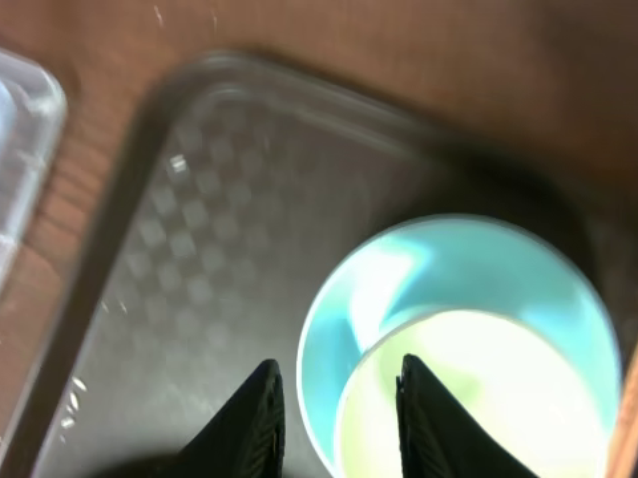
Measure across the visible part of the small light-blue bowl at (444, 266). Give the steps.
Physical span ≈ 11.8 cm
Edge pixels: (299, 346), (616, 346)
Span in the image = 616 - 299 = 317 px
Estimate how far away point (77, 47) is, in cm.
23.6
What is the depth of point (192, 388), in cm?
22.0
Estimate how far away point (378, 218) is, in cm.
21.6
